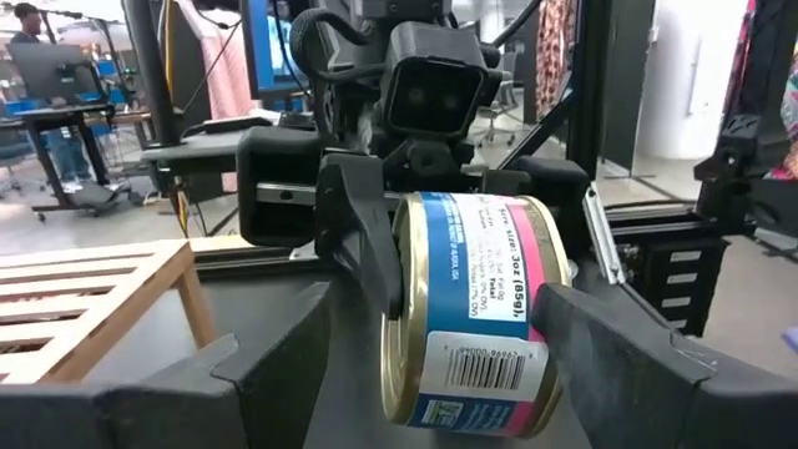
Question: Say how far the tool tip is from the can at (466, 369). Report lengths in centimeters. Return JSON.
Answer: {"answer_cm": 2.1}

